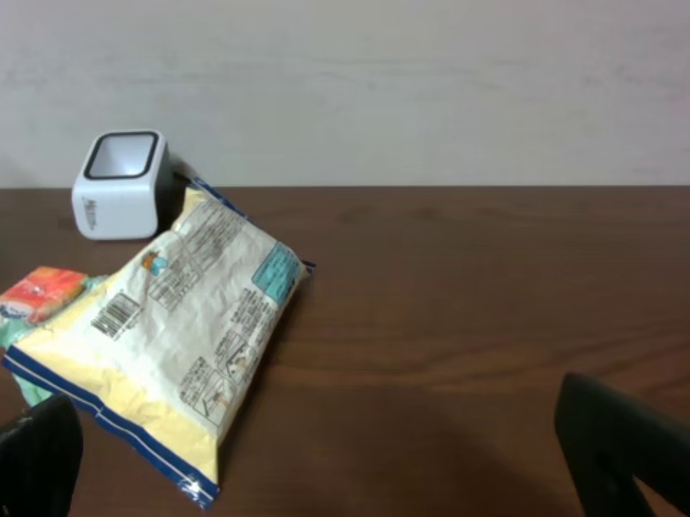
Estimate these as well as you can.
**Question:** the depth at the surface at 608,52?
**Answer:** 0.531 meters.

**Question:** the depth at the surface at 661,256?
**Answer:** 0.472 meters.

**Question:** the depth at the surface at 55,183?
**Answer:** 0.605 meters.

**Question:** the depth at the surface at 245,85?
**Answer:** 0.543 meters.

**Question:** the depth at the surface at 265,229?
**Answer:** 0.511 meters.

**Question:** the depth at the surface at 555,101?
**Answer:** 0.558 meters.

**Question:** Tell me the distance between the camera and the surface at 509,430.
**Answer:** 0.294 meters.

